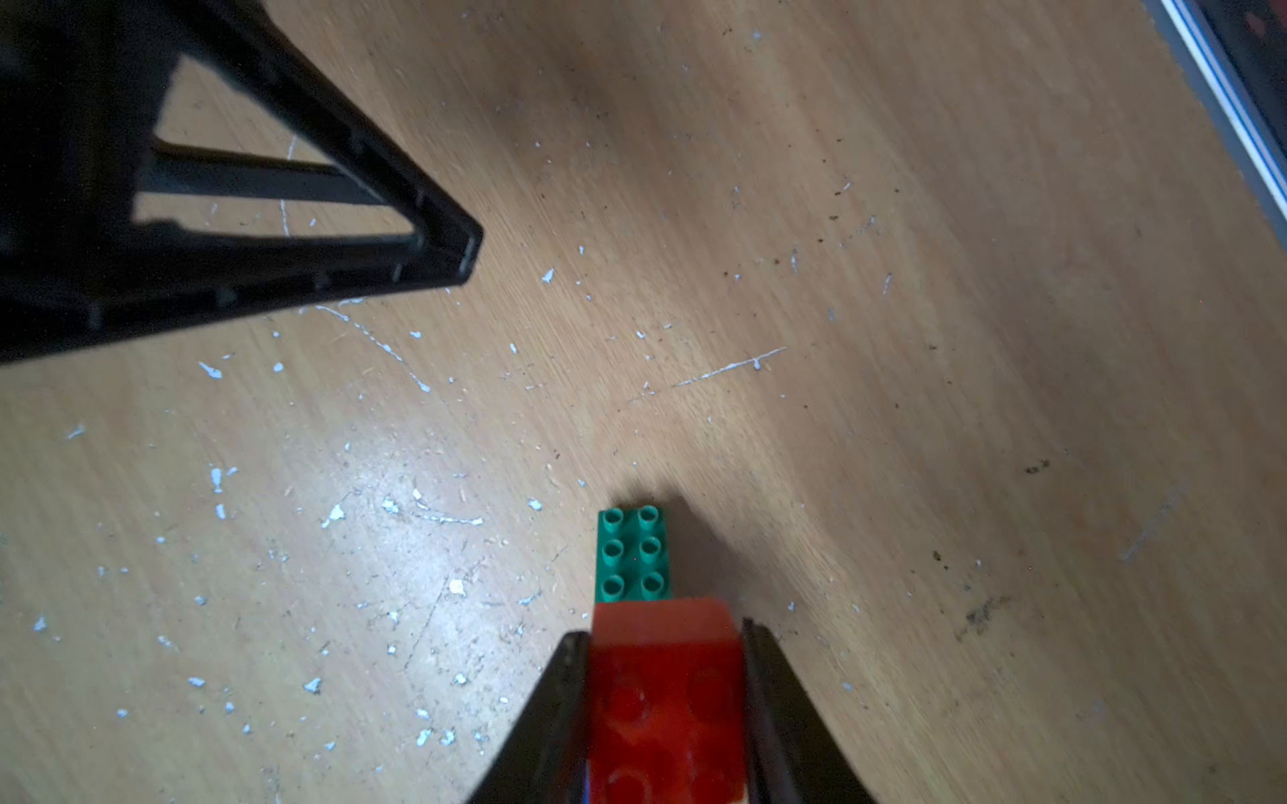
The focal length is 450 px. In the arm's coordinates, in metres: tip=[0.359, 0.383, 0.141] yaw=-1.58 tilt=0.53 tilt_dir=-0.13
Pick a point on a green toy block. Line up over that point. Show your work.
Green toy block: pixel (632, 567)
Where the gripper would land: (650, 656)
Offset right in the picture ~ -0.001 m
Offset up in the picture ~ -0.009 m (measured in the arm's xy plane; from this camera angle, the point appears above the landing spot)
Picture right, in the arm's axes = (cos(yaw), sin(yaw)) = (cos(-1.58), sin(-1.58)) = (-0.009, -1.000)
Picture up, in the arm's axes = (-sin(yaw), cos(yaw)) = (1.000, -0.009)
Move = offset right * picture right + offset up * picture up = -0.001 * (-0.009, -1.000) + (-0.009) * (1.000, -0.009) = (-0.009, 0.001) m
Goal = tip + move = (0.359, 0.383) + (-0.009, 0.001) = (0.350, 0.384) m
Distance to move = sqrt((-0.009)**2 + 0.001**2) = 0.009 m
Lined up before moving (within 0.02 m)? 0.009 < 0.02, so yes
